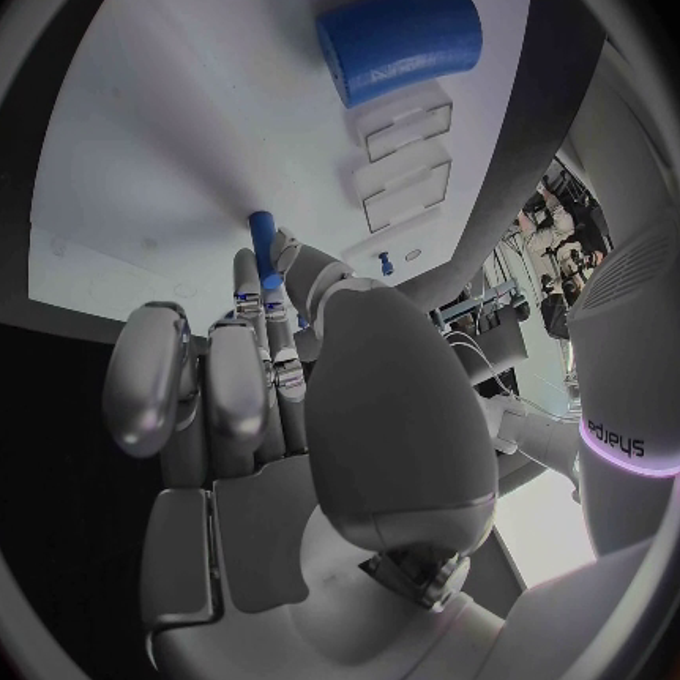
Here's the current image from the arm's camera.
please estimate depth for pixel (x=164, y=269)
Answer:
12.0 cm
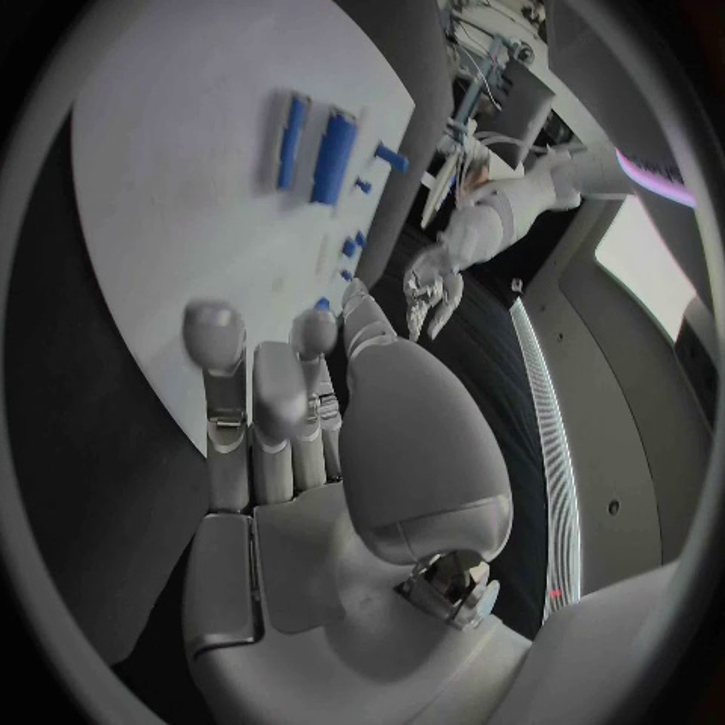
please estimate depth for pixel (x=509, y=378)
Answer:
157.8 cm
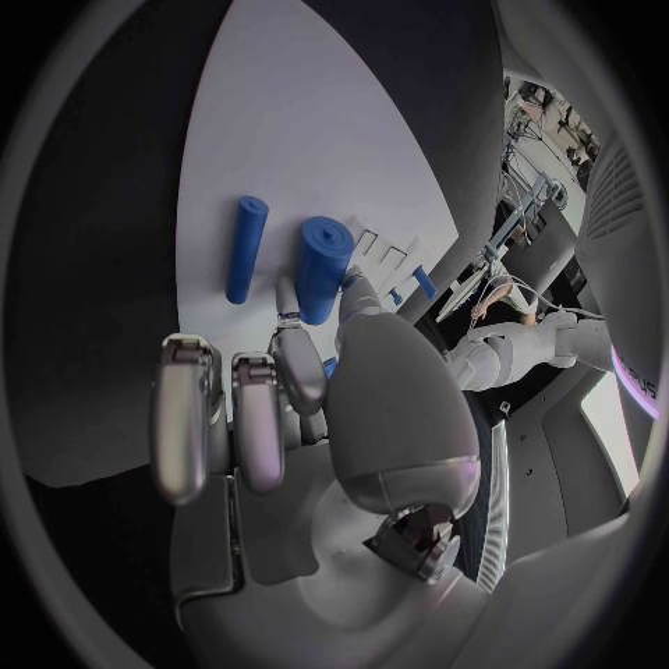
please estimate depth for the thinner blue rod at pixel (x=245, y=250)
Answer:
8.2 cm
